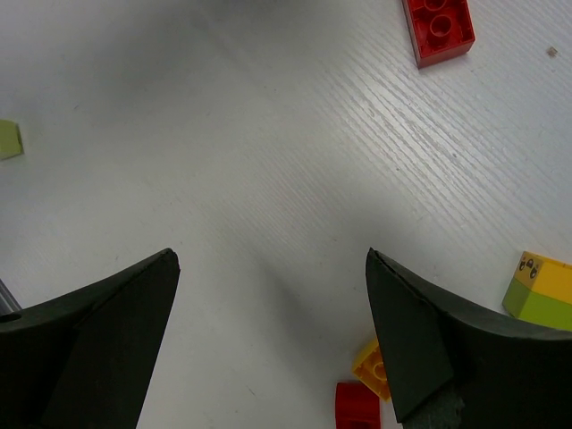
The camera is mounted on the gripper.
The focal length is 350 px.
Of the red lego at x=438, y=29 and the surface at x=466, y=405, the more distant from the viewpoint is the red lego at x=438, y=29.
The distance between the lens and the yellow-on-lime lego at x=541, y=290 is 8 inches.
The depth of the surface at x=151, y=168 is 12 inches.
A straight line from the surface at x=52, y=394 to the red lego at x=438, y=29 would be 10 inches long.
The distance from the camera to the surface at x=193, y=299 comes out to 12 inches.
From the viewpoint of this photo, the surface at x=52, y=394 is 3 inches away.
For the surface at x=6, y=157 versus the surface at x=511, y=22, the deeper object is the surface at x=6, y=157.
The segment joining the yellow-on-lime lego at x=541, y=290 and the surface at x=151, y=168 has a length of 12 inches.
